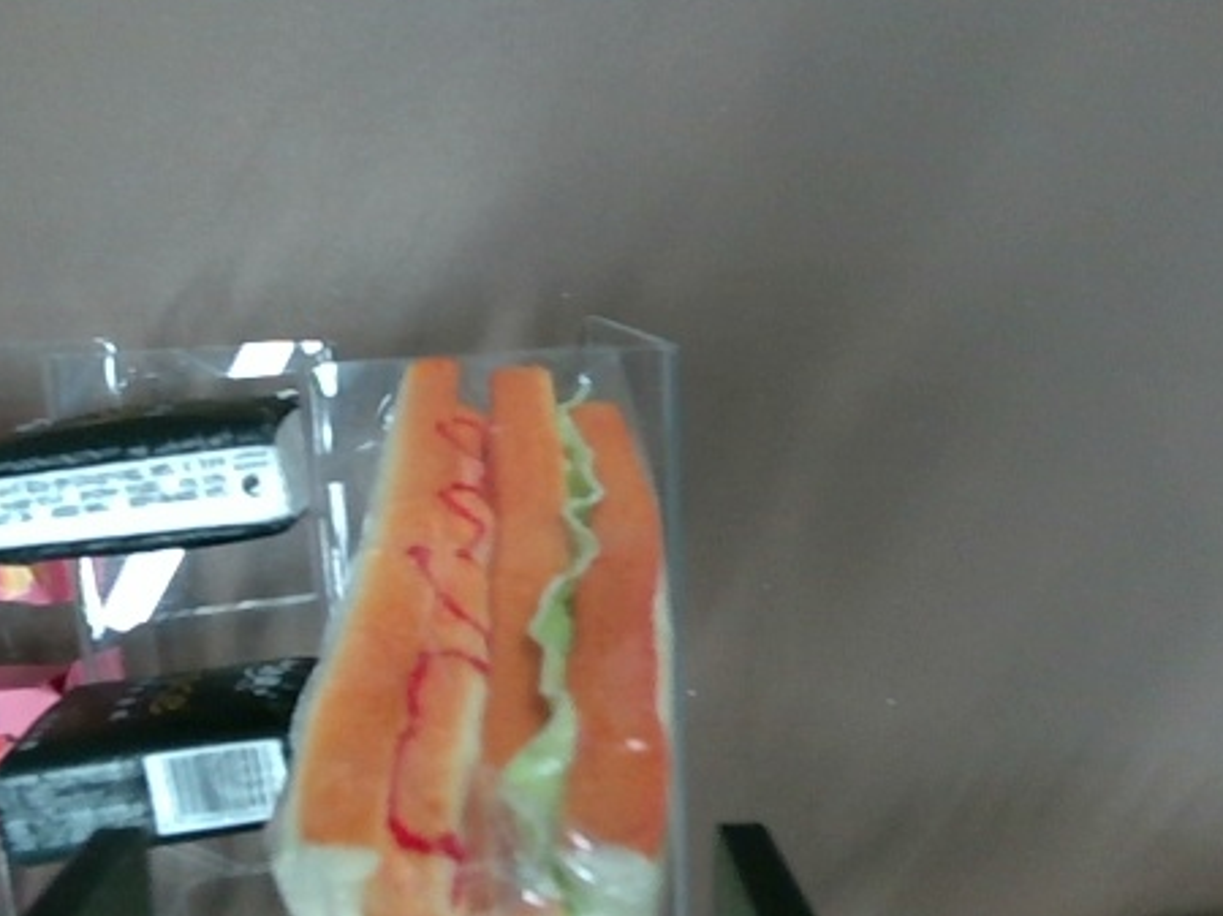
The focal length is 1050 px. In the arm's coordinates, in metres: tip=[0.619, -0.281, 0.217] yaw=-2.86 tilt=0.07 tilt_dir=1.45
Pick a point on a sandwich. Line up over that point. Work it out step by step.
Sandwich: at (490, 699)
Where the gripper would land: (440, 842)
Offset right in the image ≈ 0.008 m
Offset up in the image ≈ 0.024 m
Image right, in the arm's axes = (cos(yaw), sin(yaw)) = (cos(-2.86), sin(-2.86)) = (-0.961, -0.278)
Image up, in the arm's axes = (-sin(yaw), cos(yaw)) = (0.278, -0.961)
Move = offset right × image right + offset up × image up = 0.008 × (-0.961, -0.278) + 0.024 × (0.278, -0.961) = (-0.001, -0.025) m
New position = tip + move = (0.619, -0.281) + (-0.001, -0.025) = (0.618, -0.306) m
Length of the move = √((-0.001)² + (-0.025)²) = 0.025 m
Lined up already (within 0.02 m)? 0.025 ≥ 0.02, so no
